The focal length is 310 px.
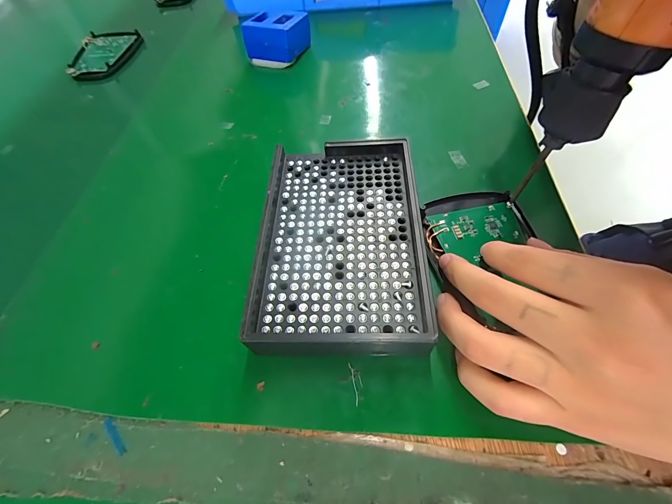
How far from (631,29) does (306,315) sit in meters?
0.170

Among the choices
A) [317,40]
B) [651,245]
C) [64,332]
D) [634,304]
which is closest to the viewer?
[634,304]

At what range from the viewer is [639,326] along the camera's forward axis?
0.330ft

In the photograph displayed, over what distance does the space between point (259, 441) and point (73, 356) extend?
0.695 m

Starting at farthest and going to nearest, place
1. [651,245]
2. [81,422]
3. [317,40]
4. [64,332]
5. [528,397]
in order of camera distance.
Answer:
[64,332]
[317,40]
[651,245]
[81,422]
[528,397]

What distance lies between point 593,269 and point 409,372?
87mm

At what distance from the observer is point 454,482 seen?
128 mm

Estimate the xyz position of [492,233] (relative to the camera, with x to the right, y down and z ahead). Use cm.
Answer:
(9.2, -1.1, 18.5)

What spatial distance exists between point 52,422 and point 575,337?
0.765ft

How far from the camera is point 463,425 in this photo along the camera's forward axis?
0.456ft

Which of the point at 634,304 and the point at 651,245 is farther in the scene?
the point at 651,245

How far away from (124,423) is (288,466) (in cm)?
8.3

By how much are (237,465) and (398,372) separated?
0.272ft

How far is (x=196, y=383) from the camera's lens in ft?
2.250

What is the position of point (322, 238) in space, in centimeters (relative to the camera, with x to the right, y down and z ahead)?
(-0.8, -0.8, 18.2)

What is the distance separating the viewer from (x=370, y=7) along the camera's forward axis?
1.231 ft

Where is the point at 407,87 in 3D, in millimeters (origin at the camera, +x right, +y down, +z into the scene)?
(65, -149, 284)

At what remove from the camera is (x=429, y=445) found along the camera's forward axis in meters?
0.136

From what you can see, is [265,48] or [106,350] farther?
[106,350]

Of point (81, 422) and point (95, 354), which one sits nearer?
point (81, 422)

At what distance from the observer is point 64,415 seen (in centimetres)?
15.4

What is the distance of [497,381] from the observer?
0.127 m

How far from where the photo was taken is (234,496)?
0.428ft
